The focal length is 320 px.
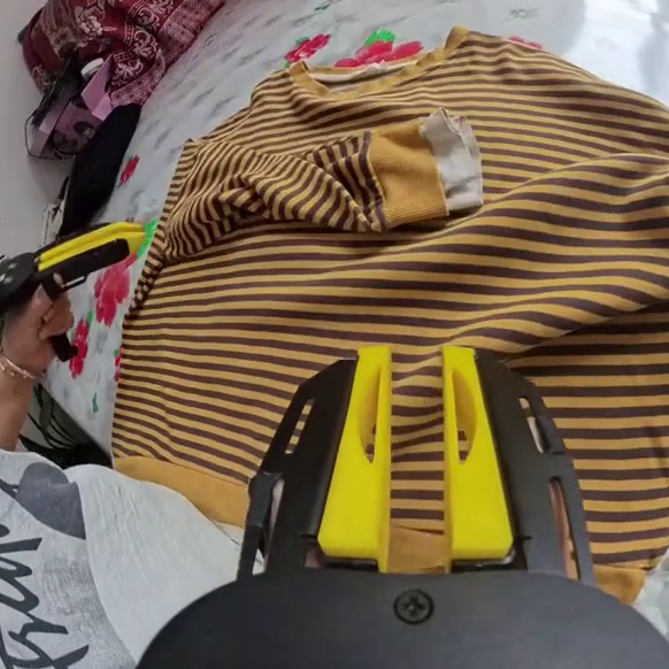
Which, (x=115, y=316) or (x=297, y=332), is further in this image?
(x=115, y=316)

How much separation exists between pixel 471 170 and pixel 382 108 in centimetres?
12.4

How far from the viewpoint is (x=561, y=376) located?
6.15 inches

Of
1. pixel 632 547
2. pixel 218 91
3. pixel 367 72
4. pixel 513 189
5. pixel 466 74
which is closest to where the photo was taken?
pixel 632 547

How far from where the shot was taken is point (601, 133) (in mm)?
162

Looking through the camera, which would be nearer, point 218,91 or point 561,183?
point 561,183

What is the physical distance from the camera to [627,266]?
129 millimetres

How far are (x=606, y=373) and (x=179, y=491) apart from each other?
388 millimetres

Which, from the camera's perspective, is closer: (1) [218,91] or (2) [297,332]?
(2) [297,332]

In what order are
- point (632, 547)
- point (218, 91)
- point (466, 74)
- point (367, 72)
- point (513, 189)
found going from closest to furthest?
point (632, 547), point (513, 189), point (466, 74), point (367, 72), point (218, 91)

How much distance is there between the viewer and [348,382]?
0.100m

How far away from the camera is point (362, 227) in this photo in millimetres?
245

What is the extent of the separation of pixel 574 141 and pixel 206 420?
40.2 cm

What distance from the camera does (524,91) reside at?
20.0 centimetres

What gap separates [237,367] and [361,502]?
24.7 centimetres

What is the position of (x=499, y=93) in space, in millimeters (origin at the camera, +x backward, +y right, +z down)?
(-213, 132, -218)

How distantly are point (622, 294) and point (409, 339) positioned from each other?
0.135 m

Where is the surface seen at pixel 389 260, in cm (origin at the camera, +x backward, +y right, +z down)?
(-21.7, 3.7, -5.2)

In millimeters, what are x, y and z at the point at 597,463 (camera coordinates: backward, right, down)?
(-134, 150, 75)

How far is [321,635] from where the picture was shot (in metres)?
0.038

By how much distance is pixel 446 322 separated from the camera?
0.643 ft

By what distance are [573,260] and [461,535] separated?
17.6 cm

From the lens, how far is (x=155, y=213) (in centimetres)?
46.1
